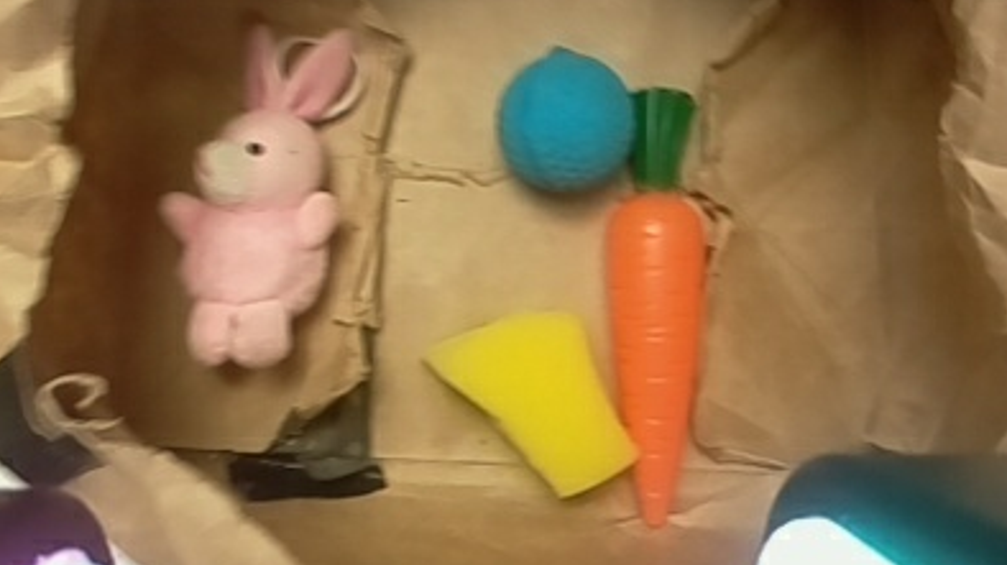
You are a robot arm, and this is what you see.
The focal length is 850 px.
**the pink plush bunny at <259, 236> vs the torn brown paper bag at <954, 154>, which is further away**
The pink plush bunny

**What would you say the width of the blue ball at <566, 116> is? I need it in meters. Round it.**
0.04 meters

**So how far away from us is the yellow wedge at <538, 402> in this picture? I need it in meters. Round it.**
0.24 meters

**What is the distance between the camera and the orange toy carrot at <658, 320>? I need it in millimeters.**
240 millimeters

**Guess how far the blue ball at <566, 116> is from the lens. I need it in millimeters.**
231 millimeters

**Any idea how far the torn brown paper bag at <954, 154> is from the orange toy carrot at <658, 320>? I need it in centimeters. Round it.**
9 centimeters

